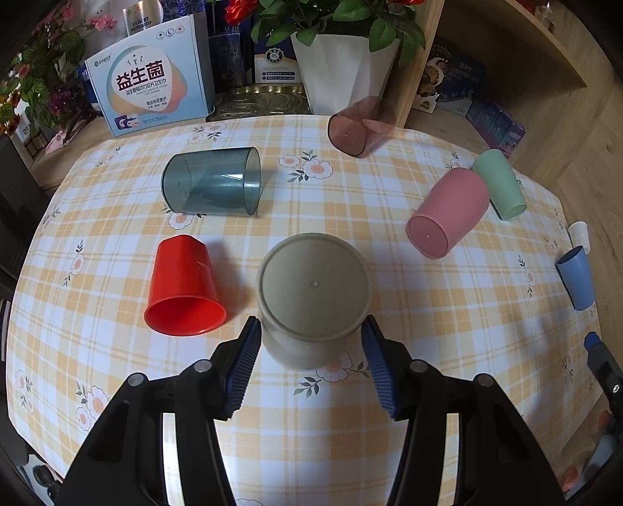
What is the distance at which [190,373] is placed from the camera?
70mm

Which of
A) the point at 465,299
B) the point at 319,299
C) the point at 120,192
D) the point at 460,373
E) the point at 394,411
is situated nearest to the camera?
the point at 394,411

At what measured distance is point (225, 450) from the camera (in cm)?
13.8

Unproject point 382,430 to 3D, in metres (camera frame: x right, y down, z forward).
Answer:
(0.060, 0.144, 0.156)

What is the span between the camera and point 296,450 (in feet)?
0.47

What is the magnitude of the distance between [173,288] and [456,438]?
276mm

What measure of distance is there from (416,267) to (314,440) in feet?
0.63

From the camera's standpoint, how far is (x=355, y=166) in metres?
0.30

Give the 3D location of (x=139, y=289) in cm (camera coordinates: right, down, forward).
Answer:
(-17.2, 3.1, 19.5)

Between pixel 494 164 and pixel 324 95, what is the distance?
0.29 meters

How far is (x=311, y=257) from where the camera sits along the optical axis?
10.9 centimetres

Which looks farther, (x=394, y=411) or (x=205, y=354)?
(x=205, y=354)

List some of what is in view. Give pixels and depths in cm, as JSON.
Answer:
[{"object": "beige cup", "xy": [314, 300], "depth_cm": 10.0}, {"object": "table", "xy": [448, 311], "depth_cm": 21.1}]

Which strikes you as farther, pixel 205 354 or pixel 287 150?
pixel 287 150

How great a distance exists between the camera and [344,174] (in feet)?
0.95

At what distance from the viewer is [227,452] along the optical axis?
0.14 m

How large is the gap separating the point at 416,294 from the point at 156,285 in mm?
227

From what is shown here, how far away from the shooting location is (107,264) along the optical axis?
0.20 m
